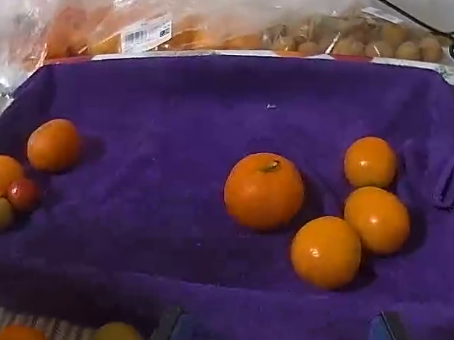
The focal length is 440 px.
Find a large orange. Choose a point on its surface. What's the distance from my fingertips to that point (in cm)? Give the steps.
Where the fingertips would meet: pixel (283, 330), depth ≈ 12.9 cm
Large orange: pixel (265, 185), depth ≈ 22.3 cm
Forward = object depth − fingertip depth = 22.3 − 12.9 = 9.4 cm
Right of the fingertips ≈ -0.9 cm
Down from the fingertips ≈ -4.9 cm
Total distance = √(forward² + right² + down²) = √(9.4² + (-0.9)² + (-4.9)²) = 10.6 cm
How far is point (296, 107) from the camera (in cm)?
31.9
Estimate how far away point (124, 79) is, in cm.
33.3
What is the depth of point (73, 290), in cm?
19.0
